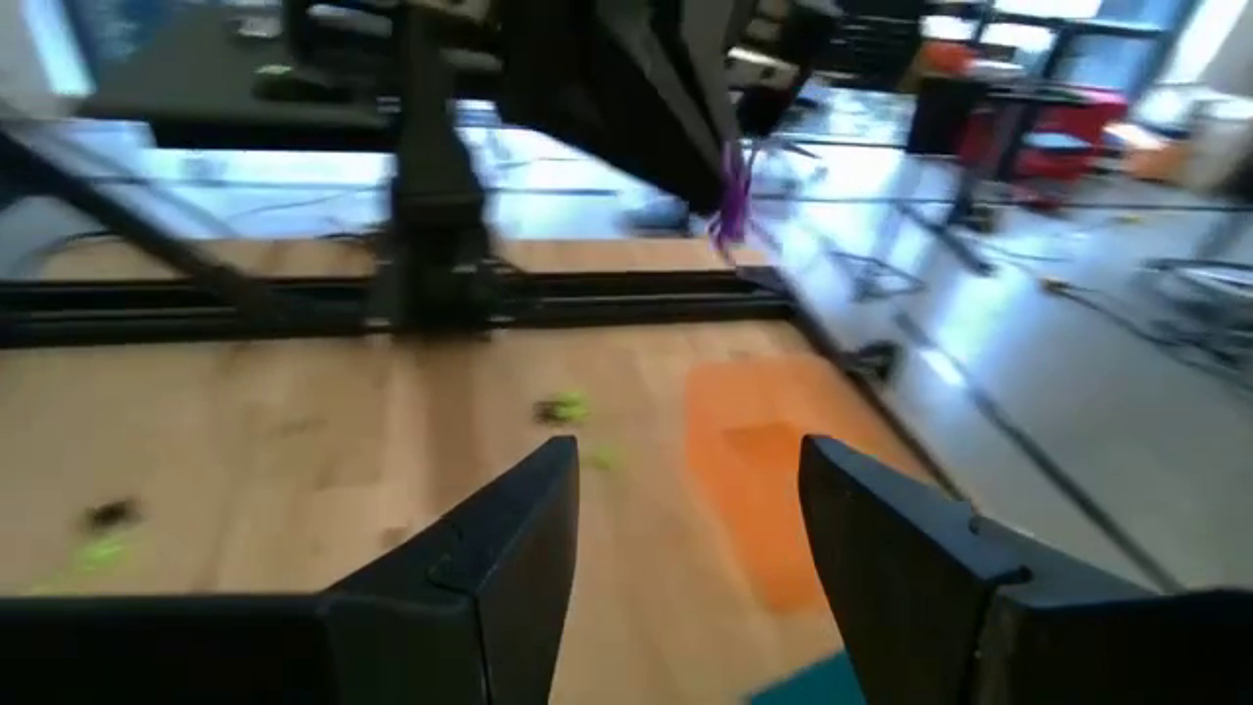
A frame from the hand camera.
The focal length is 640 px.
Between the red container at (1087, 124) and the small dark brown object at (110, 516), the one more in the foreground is the small dark brown object.
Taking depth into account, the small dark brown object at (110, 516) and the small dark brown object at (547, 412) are 296mm apart.
